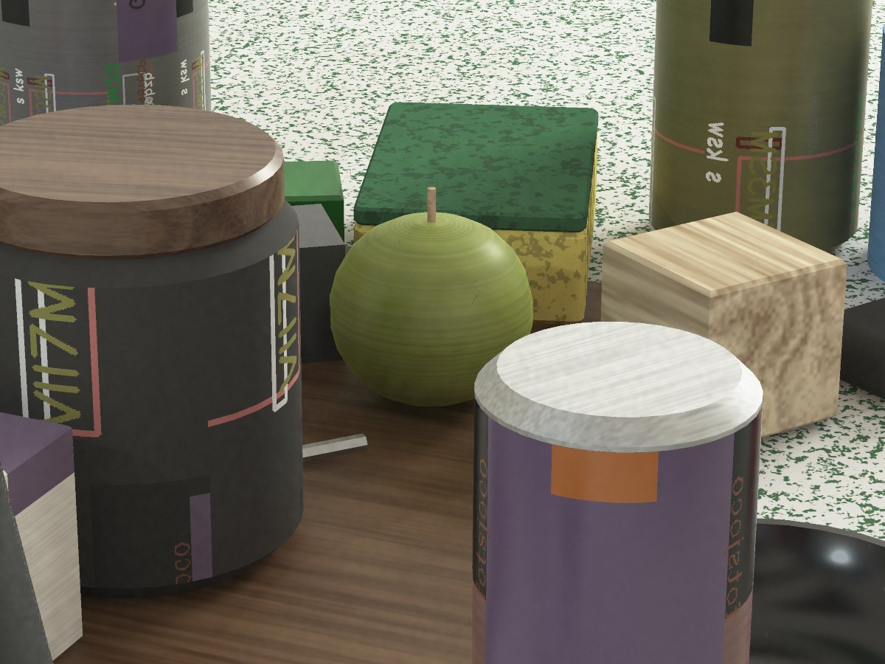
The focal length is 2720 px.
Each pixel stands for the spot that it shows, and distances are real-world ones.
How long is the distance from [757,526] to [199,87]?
13.26 inches

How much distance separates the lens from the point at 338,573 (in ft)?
2.330

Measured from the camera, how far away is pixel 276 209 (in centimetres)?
68.7

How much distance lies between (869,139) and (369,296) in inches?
13.22

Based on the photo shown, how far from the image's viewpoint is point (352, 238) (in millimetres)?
949

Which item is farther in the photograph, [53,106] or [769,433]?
[53,106]

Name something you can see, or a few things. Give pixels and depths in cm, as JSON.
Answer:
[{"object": "sponge", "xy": [497, 185], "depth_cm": 88.1}]

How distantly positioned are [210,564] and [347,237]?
274 millimetres

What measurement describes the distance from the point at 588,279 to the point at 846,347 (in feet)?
0.364

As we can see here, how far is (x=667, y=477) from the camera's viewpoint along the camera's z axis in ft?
1.574

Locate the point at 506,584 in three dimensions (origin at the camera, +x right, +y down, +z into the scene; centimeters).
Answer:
(1.2, 4.6, 49.8)

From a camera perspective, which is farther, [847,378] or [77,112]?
[847,378]

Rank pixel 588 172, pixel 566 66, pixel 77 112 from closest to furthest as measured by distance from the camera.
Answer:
pixel 77 112
pixel 588 172
pixel 566 66

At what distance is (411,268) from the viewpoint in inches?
30.74

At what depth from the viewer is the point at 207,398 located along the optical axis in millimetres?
676

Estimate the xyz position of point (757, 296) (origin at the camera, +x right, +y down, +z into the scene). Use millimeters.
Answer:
(89, -10, 770)

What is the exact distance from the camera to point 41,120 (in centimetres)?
71.5

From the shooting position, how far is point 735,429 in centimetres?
48.5
